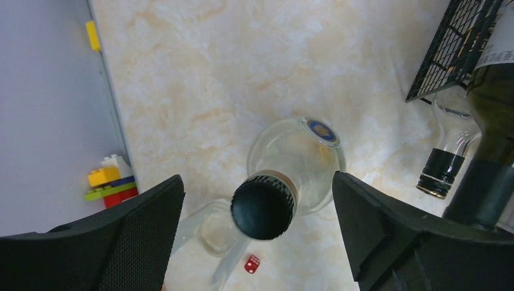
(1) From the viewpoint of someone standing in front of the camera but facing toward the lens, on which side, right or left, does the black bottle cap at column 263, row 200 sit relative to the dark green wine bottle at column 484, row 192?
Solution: right
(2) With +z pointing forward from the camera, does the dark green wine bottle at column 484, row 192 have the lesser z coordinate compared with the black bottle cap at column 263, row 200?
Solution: no
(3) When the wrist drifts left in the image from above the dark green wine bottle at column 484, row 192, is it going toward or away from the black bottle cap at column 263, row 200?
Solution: toward
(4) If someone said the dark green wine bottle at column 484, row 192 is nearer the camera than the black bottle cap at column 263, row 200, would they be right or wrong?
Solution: wrong
